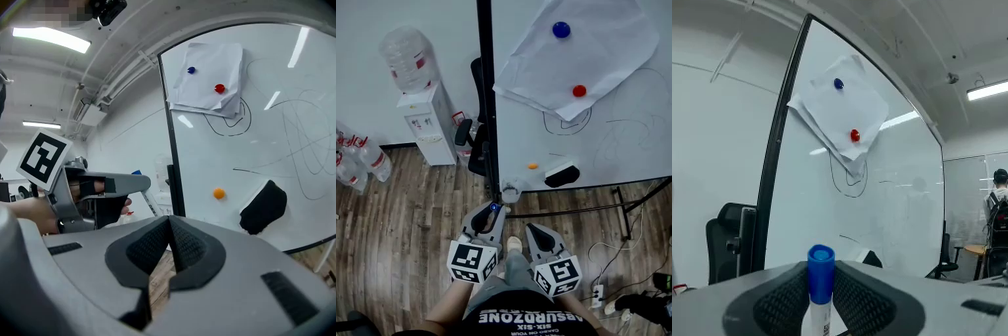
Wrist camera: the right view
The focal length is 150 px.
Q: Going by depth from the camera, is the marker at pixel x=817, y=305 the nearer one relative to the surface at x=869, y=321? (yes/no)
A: No.
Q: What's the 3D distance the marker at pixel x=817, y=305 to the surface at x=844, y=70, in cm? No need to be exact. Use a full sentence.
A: The surface at x=844, y=70 lies at a distance from the marker at pixel x=817, y=305 of about 49 cm.
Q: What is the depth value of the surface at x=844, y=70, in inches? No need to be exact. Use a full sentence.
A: The surface at x=844, y=70 is at a depth of 15 in.
